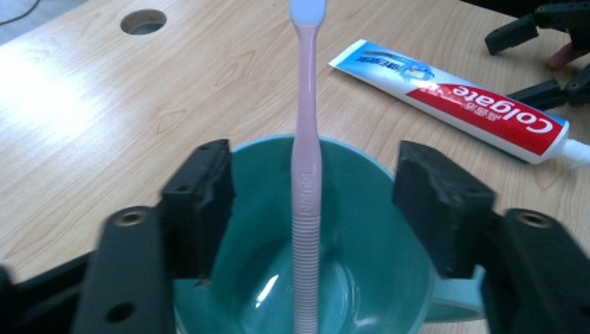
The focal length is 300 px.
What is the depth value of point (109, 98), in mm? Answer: Somewhere near 268 mm.
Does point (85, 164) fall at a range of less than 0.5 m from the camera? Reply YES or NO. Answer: YES.
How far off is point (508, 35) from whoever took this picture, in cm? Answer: The depth is 29 cm.
